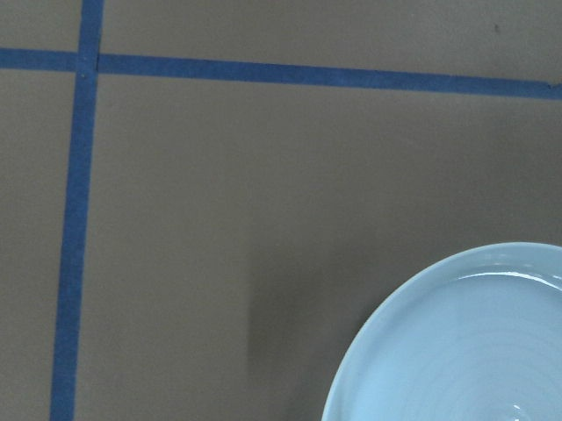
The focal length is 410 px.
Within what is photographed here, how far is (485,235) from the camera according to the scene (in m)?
0.210

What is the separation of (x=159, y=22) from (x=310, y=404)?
0.200 meters

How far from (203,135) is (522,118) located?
0.167 m

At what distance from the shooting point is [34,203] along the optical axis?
0.191 metres

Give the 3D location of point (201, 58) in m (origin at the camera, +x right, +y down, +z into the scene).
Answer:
(-0.039, -0.080, 0.206)

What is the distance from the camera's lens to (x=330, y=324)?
7.81 inches

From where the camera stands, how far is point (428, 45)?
218mm

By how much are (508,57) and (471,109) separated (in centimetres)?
3.7

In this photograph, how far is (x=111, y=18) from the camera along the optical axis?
0.204 metres

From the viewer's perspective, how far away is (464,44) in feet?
0.723

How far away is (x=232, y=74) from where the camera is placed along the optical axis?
0.207 meters

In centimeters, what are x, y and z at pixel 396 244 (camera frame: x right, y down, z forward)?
(5.8, 1.3, 20.6)

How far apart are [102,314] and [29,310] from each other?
1.26 inches

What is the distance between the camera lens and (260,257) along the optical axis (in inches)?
7.82

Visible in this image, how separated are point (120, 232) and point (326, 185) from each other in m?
0.101

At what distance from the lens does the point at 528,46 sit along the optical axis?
0.223m

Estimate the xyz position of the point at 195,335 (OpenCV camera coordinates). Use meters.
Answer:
(-0.040, 0.055, 0.192)

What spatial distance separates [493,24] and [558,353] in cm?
17.4
